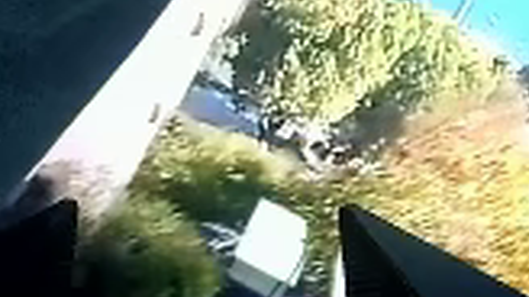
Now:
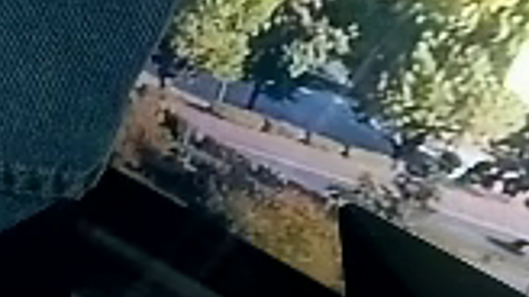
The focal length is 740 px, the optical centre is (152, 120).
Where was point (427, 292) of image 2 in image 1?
on the gripper
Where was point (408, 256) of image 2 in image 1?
on the gripper
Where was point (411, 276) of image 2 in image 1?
on the gripper
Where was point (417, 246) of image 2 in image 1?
on the gripper
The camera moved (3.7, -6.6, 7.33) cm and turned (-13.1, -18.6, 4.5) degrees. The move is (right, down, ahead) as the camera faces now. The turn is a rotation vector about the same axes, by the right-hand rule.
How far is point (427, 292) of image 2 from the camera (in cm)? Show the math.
Match in image 1: it moves with the camera, so can't triangulate
Estimated depth ≈ 13.3 cm
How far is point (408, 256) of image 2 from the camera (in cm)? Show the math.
Match in image 1: it moves with the camera, so can't triangulate
Estimated depth ≈ 14.4 cm
